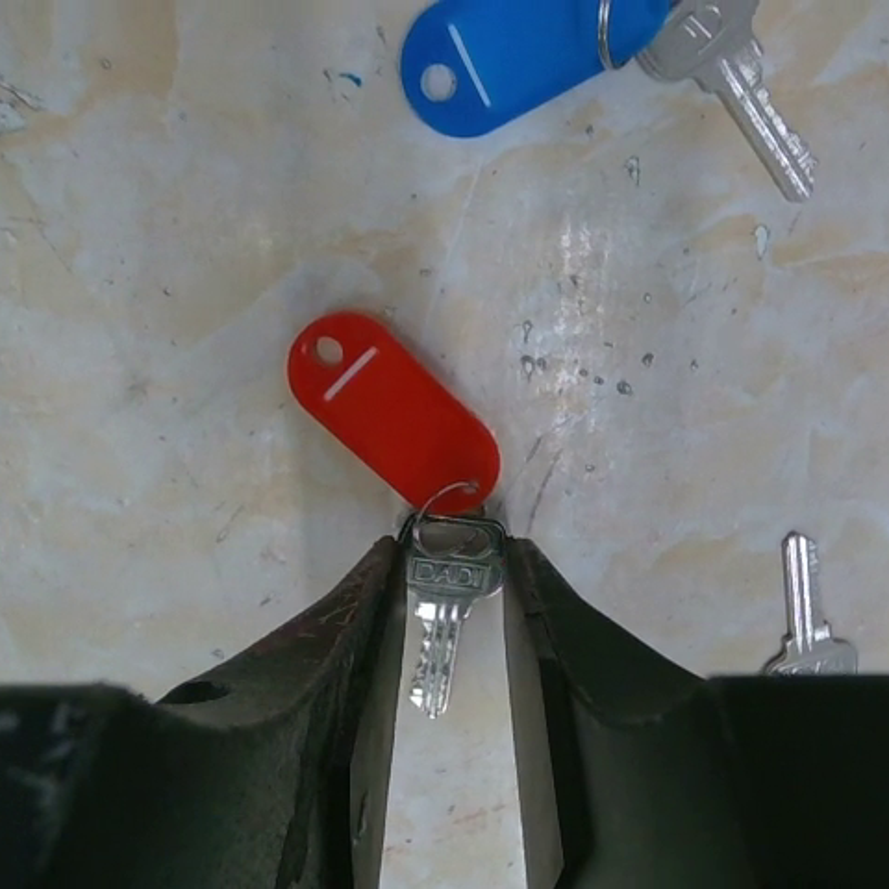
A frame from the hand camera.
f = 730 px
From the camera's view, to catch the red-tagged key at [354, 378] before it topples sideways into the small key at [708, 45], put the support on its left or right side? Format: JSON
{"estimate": "right"}
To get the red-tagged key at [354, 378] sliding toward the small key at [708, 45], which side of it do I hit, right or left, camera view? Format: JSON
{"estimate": "left"}
